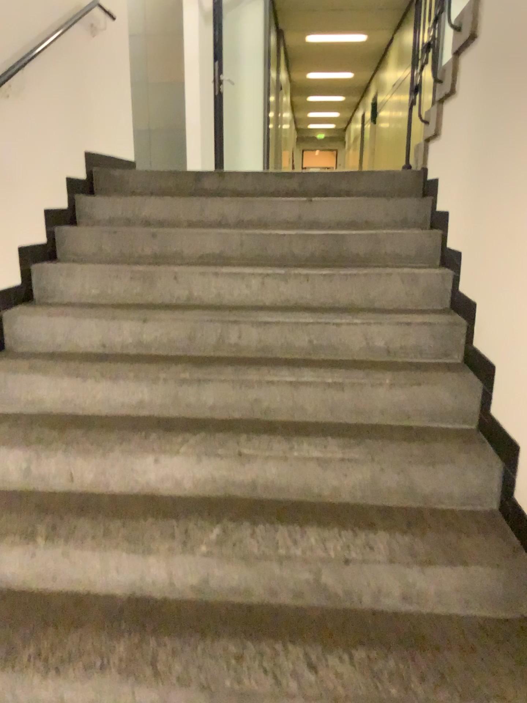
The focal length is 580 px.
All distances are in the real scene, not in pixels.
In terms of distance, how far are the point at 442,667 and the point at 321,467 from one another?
0.66m

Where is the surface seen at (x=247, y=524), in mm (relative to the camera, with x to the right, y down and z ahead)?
(-47, 554, 1778)

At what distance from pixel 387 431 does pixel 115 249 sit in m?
1.68

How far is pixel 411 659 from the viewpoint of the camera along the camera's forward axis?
4.77 feet

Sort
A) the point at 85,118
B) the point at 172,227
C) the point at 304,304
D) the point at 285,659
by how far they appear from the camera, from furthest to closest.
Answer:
1. the point at 85,118
2. the point at 172,227
3. the point at 304,304
4. the point at 285,659

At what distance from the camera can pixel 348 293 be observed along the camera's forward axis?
262cm

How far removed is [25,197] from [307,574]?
204cm

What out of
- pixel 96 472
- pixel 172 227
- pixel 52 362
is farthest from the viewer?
pixel 172 227

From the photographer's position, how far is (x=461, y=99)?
2.42 m

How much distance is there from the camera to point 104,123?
3670mm

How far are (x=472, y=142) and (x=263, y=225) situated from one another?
1.14 m

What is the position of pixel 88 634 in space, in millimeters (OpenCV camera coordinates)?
(-462, 769, 1534)

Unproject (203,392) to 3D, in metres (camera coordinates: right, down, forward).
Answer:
(-0.22, 0.18, 2.16)

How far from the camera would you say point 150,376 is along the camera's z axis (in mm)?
2285

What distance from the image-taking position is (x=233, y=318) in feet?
8.41

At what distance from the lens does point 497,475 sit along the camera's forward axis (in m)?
1.86

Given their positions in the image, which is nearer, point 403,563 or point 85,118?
point 403,563

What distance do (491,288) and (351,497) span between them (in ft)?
2.89

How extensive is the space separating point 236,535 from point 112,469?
0.48 m

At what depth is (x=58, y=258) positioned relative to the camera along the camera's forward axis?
2.92m

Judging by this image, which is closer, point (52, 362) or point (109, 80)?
point (52, 362)

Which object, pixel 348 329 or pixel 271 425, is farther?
pixel 348 329

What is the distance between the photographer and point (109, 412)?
2105mm
